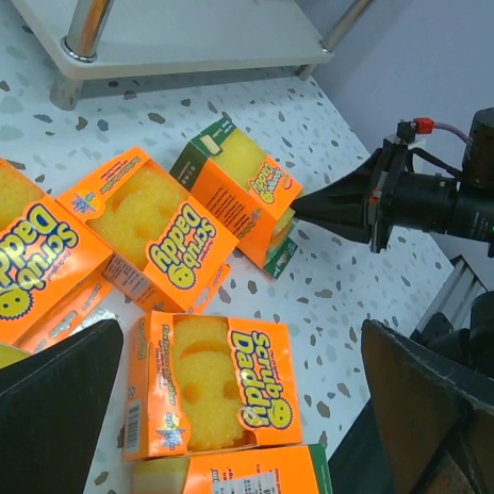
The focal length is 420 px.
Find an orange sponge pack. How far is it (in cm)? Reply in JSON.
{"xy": [211, 388], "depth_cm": 31.8}
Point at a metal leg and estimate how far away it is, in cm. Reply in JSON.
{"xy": [79, 45], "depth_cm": 35.1}
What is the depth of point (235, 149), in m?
0.423
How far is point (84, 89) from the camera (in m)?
0.433
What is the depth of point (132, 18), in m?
0.430
